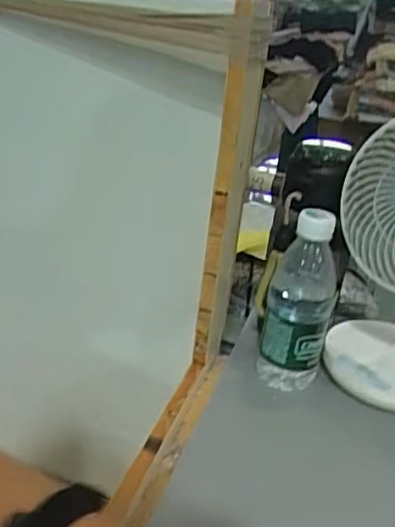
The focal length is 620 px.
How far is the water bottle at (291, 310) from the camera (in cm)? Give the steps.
Edge pixels: (323, 210), (277, 388)
Real span ≈ 17.7 cm
Span in the image = sqrt((323 - 277)^2 + (388 - 210)^2) = 184 px
Distance from the camera = focal length * real span / span in the image = 620 * 17.7 / 184 = 59.6 cm
